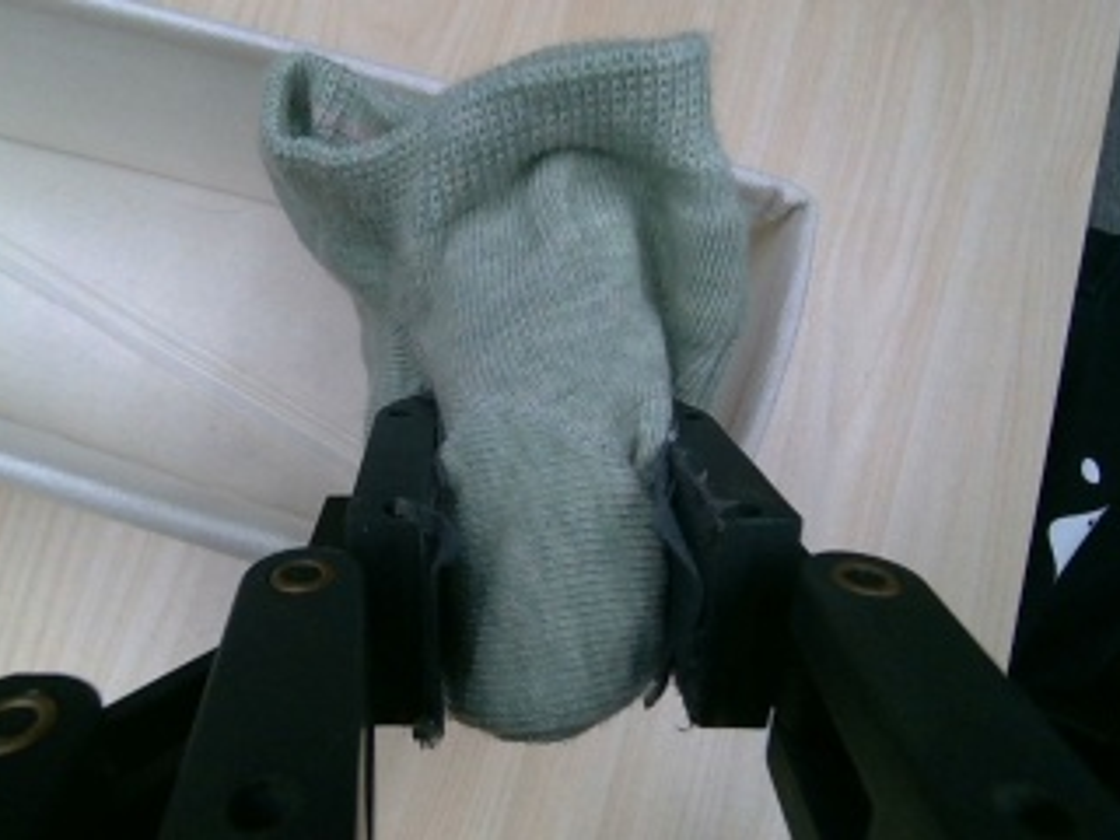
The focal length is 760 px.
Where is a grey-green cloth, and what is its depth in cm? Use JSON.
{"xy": [512, 204], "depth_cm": 9.7}
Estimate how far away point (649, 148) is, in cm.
9.2
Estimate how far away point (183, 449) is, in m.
0.249
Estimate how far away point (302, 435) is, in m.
0.248
